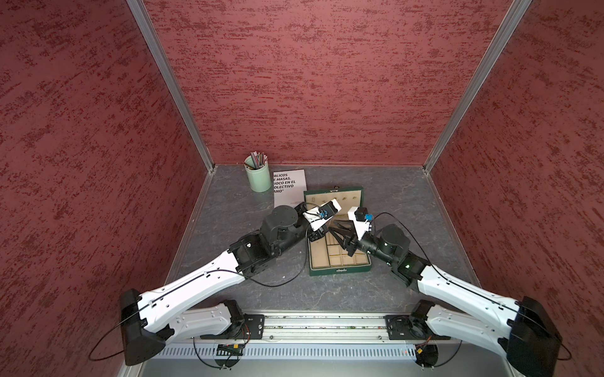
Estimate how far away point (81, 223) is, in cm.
56.1
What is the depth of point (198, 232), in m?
0.98
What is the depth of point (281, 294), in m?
0.82
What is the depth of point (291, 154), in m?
1.22
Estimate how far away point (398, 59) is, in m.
0.84
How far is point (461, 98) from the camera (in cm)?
95.9
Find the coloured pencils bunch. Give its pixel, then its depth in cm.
(258, 160), 106.3 cm
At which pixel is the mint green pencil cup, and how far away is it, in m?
(260, 180), 1.087 m
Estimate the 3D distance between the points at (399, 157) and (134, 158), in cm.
116.0
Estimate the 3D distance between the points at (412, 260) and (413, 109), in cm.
70.1
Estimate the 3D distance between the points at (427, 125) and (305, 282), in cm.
89.8
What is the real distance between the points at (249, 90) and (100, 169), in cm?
57.1
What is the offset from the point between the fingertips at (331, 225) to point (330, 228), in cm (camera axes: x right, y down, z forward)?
-0.5, 0.6, -2.1
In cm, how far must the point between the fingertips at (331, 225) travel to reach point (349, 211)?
11.2
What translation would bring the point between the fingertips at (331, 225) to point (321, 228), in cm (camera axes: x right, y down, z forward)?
-4.0, -1.9, -15.5
